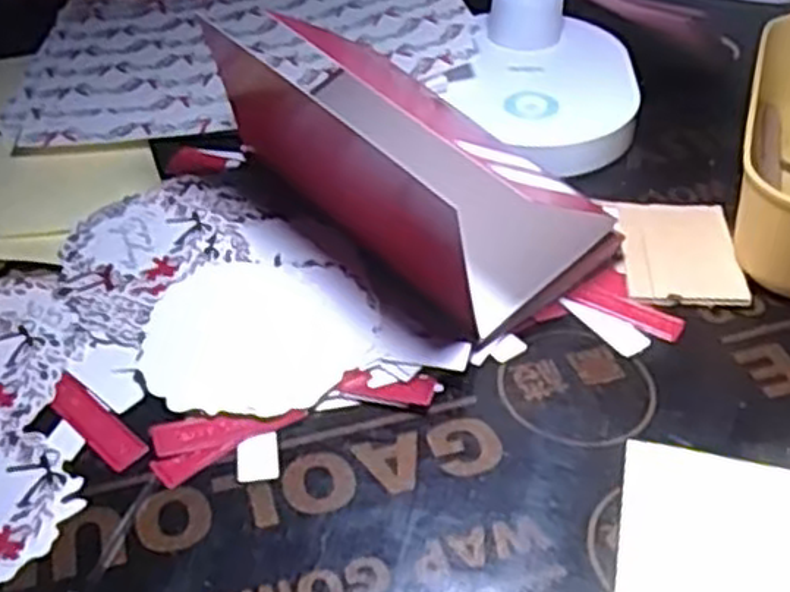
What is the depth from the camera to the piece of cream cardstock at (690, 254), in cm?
44.1
